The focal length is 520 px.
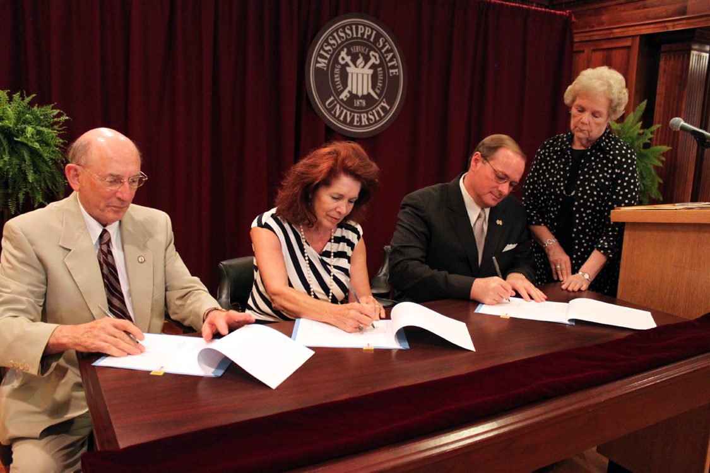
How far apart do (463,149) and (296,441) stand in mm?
3917

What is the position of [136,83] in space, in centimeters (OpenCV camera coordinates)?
(-137, -96, 322)

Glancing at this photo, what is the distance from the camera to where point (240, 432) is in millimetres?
1011

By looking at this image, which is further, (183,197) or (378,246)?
(378,246)

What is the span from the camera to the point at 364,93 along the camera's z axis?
4.06 m

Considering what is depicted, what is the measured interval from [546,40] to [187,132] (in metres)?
3.35

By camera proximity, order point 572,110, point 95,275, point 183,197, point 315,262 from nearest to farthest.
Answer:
point 95,275
point 315,262
point 572,110
point 183,197

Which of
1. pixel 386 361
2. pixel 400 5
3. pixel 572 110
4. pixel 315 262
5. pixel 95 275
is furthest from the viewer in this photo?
pixel 400 5

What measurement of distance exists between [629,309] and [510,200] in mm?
788

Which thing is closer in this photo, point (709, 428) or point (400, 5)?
point (709, 428)

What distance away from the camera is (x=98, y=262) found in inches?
66.6

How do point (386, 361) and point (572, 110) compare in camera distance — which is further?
point (572, 110)

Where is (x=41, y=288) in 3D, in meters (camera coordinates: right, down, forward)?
(-0.97, 0.16, 1.60)

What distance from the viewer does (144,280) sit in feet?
5.97

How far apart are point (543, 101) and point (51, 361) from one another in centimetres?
462

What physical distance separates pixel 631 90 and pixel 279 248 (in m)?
3.94

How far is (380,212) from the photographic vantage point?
4312 mm

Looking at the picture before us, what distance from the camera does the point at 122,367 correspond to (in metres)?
1.31

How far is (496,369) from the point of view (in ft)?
4.46

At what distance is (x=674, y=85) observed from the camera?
4375 millimetres

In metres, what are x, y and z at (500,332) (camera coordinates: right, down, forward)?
(0.47, 0.31, 1.69)

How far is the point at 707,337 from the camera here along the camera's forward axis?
1624mm

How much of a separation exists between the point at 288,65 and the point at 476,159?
1.96 m
